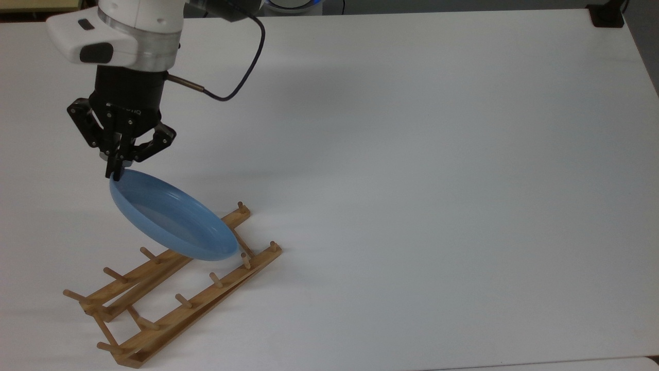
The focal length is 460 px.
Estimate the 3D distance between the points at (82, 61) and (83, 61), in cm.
0.1
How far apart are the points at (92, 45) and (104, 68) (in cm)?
5.4
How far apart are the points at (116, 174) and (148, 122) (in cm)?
9.8
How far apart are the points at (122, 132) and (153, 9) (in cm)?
17.6
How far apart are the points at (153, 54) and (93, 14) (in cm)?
6.9
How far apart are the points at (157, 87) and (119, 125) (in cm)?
7.9
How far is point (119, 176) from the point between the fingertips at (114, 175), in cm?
1.3
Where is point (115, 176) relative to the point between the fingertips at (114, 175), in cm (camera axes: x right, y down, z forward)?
0.7, 0.2, -1.2
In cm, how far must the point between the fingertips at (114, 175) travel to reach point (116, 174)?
1.7
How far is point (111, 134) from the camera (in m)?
0.57
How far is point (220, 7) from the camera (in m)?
0.56
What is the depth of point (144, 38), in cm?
47.7
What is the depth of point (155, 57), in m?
0.50
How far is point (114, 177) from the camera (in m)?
0.61
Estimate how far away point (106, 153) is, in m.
0.59
